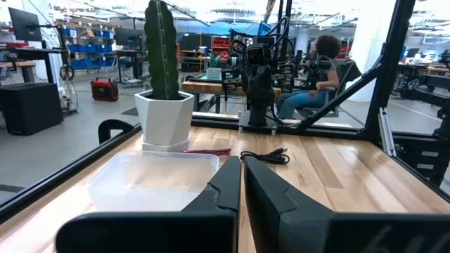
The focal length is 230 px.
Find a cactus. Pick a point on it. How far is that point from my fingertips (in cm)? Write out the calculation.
Where the fingertips would meet: at (247, 167), depth ≈ 11.0 cm
Cactus: at (159, 30), depth ≈ 50.9 cm
Ahead = object depth - fingertip depth = 50.9 - 11.0 = 39.9 cm
Right of the fingertips ≈ -16.0 cm
Down from the fingertips ≈ -23.8 cm
Total distance = sqrt(ahead^2 + right^2 + down^2) = sqrt(39.9^2 + (-16.0)^2 + (-23.8)^2) = 49.1 cm
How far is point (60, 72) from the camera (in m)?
3.762
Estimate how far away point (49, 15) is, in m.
3.898
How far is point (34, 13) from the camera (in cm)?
366.1
